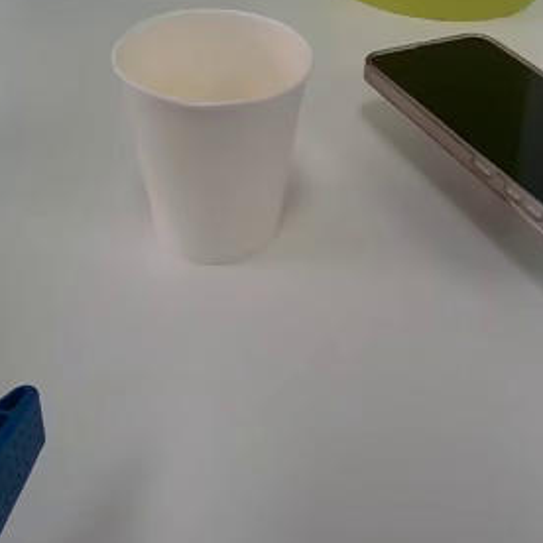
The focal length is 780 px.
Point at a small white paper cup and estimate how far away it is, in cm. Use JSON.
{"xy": [213, 120], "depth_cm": 25.7}
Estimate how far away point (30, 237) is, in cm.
31.5
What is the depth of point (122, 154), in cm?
36.4
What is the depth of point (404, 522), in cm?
22.9
